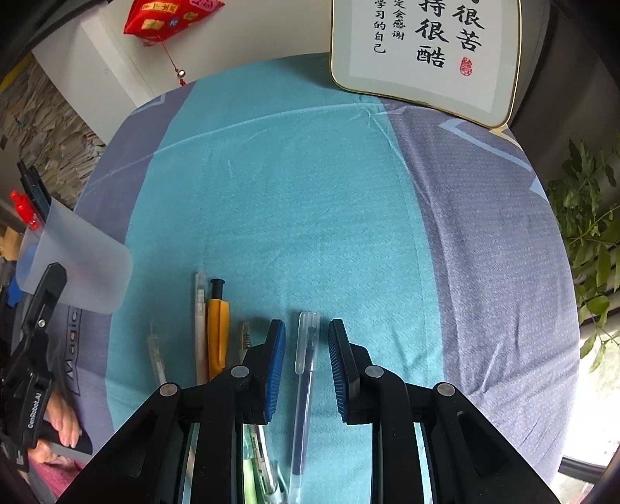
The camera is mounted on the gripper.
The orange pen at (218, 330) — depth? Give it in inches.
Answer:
5.2
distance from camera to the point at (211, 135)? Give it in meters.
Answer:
0.205
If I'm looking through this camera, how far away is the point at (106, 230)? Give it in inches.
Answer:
7.4
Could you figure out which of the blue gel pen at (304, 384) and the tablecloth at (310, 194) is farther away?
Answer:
tablecloth
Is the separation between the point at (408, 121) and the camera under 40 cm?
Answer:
Yep
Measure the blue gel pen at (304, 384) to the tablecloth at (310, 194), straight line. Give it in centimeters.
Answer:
12.2
